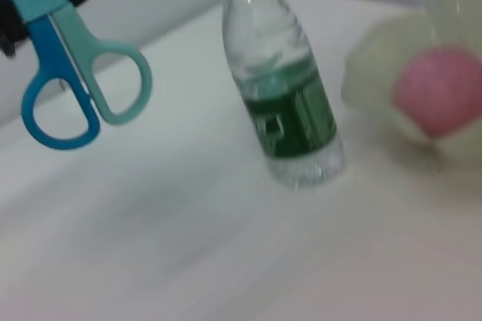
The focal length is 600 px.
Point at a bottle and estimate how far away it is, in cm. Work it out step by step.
Position in the image: (280, 87)
Edge pixels: (234, 83), (312, 53)
Apparent size = √((312 - 234)² + (83 - 53)²) = 84 px
True size ≈ 5.8 cm
Distance = focal length × true size / apparent size = 600 × 5.8 / 84 = 41.4 cm
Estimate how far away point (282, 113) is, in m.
0.425
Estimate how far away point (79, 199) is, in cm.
57.4
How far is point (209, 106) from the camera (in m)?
0.637
